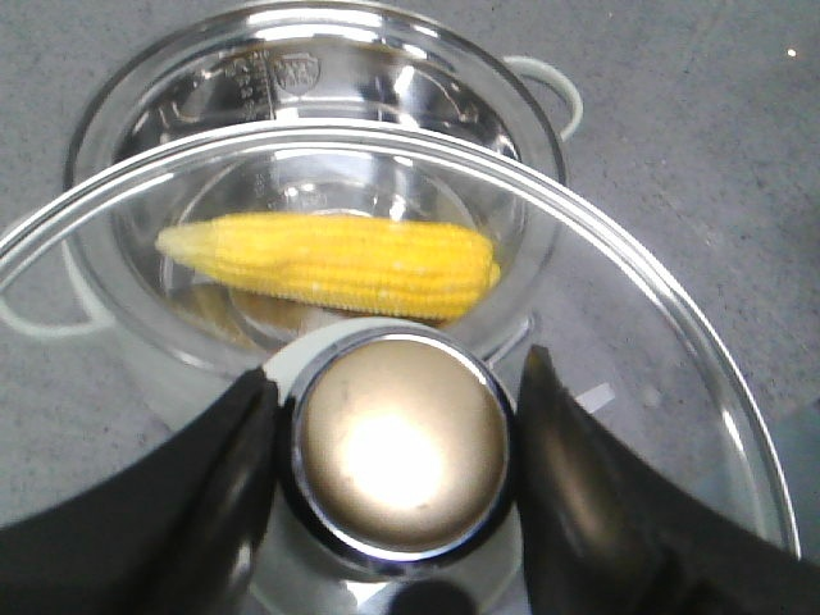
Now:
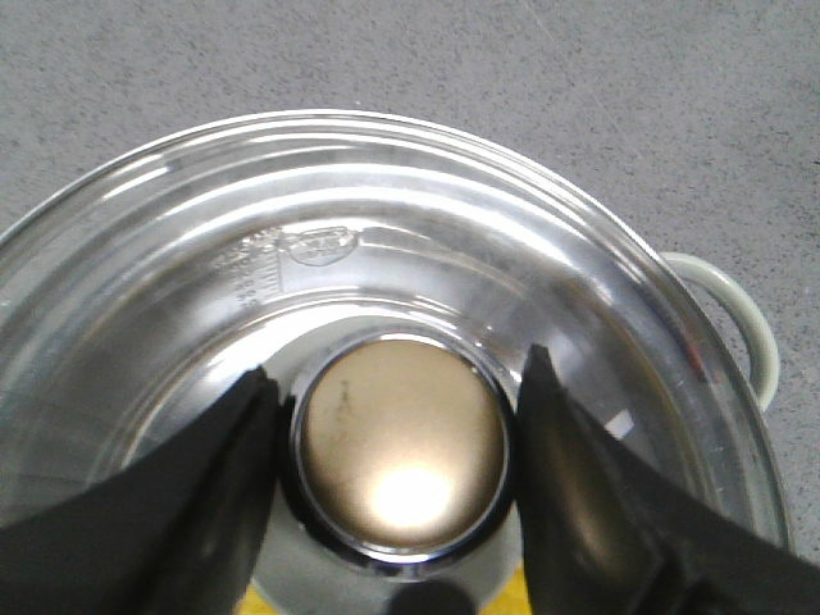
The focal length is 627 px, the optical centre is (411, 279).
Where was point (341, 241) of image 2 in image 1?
[309, 69]
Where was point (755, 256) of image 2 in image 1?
[636, 135]
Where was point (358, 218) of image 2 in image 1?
[318, 51]
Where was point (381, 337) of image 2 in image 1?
moved
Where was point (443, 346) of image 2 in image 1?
moved
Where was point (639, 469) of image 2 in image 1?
on the gripper
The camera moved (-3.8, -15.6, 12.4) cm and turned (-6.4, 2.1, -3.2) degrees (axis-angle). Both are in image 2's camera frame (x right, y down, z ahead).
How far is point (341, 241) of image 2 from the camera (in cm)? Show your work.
Same point in image 1: (309, 69)
Lens distortion: small
Without the rotation = (309, 69) rotated by (6.4, -2.1, 3.2) degrees = (295, -20)
Parallax in y = -20 - 241 = -261 px
Pixels from centre = -20 - 279 = -299 px
Depth = (focal length × move down - pixels from centre × move ahead) / parallax = (627 × (-15.6) - (-299) × 12.4) / (-261) = (-9781.2 - (-3707.6)) / (-261) = -6073.6 / (-261) = 23.3 cm
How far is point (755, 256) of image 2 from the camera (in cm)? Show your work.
Same point in image 1: (636, 135)
Lens distortion: small
Without the rotation = (636, 135) rotated by (6.4, -2.1, 3.2) degrees = (627, 74)
Parallax in y = 74 - 256 = -182 px
Pixels from centre = 74 - 279 = -205 px
Depth = (focal length × move down - pixels from centre × move ahead) / parallax = (627 × (-15.6) - (-205) × 12.4) / (-182) = (-9781.2 - (-2542)) / (-182) = -7239.2 / (-182) = 39.8 cm
